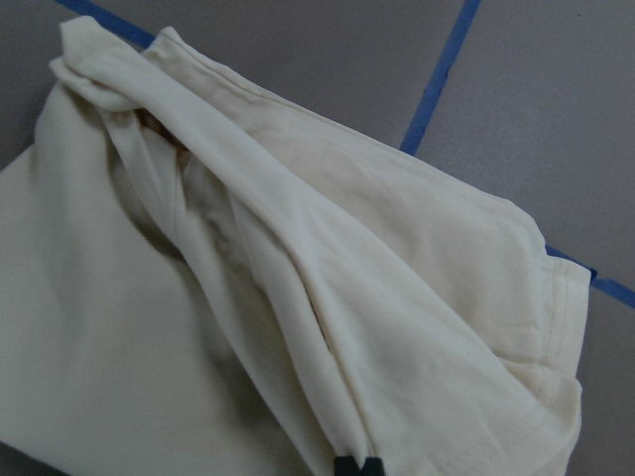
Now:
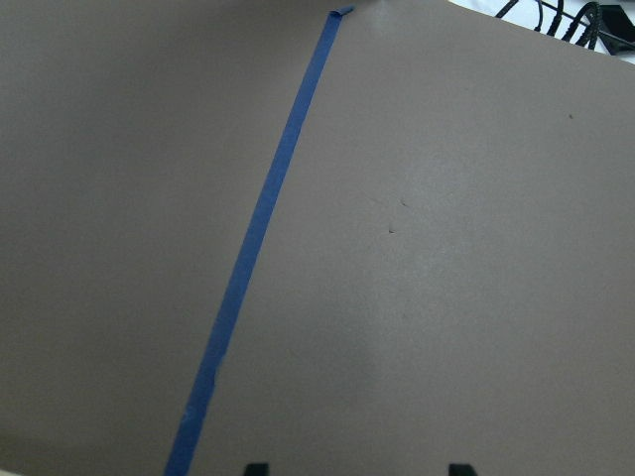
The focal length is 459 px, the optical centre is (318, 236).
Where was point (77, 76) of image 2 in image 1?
out of view
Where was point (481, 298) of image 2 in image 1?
out of view
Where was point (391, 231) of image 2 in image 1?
[580, 16]
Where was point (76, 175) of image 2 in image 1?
out of view
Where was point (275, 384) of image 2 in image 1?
[490, 90]
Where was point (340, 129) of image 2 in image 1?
out of view
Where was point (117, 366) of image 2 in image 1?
[381, 48]
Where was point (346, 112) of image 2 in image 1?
out of view
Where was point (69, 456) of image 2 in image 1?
[351, 93]
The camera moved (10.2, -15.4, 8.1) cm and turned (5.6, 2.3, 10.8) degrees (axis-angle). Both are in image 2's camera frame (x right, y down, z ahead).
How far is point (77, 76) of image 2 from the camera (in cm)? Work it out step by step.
In image 1: out of view, so can't triangulate
Depth by eye ≈ 27.9 cm
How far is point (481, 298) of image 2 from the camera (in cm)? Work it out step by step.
In image 1: out of view, so can't triangulate
Depth by eye ≈ 26.2 cm
